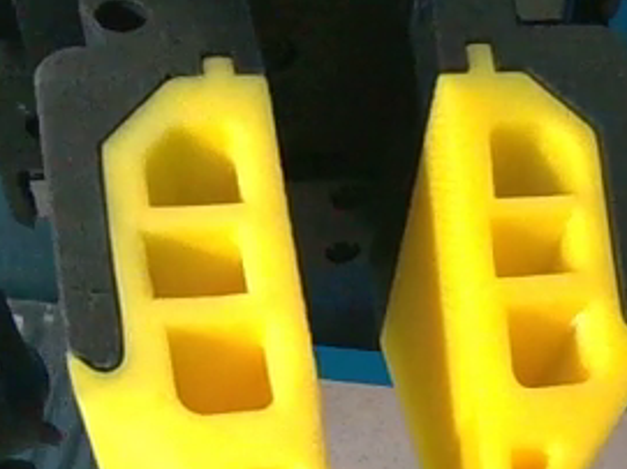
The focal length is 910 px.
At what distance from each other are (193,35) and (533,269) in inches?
1.97

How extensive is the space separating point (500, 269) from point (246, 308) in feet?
0.104

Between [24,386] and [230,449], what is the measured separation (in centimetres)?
30.4

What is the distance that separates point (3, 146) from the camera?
0.144 metres

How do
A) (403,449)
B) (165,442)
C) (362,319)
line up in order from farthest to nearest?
(362,319)
(403,449)
(165,442)

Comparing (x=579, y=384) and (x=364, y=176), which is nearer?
(x=579, y=384)

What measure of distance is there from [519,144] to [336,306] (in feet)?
2.014

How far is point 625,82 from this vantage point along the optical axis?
0.116 metres

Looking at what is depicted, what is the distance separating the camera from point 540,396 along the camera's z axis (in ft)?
0.330

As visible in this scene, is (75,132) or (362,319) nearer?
(75,132)

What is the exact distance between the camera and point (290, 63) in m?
0.135

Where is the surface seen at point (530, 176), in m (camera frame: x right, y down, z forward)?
(0.028, -0.007, 0.115)

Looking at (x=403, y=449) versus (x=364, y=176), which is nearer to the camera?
(x=364, y=176)

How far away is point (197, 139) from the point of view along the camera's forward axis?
0.357 feet

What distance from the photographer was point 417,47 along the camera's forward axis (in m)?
0.122

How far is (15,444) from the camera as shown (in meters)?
0.374

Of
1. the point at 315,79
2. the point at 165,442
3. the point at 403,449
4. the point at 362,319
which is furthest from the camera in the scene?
the point at 362,319

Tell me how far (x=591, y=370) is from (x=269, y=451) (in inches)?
1.52

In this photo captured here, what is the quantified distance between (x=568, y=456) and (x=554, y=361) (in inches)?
0.53

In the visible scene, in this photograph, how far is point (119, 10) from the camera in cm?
11.9

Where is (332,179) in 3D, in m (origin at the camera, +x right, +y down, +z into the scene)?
(0.003, -0.009, 0.153)

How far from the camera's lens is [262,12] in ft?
0.418

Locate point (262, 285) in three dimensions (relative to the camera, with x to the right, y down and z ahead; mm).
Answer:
(-6, 6, 102)
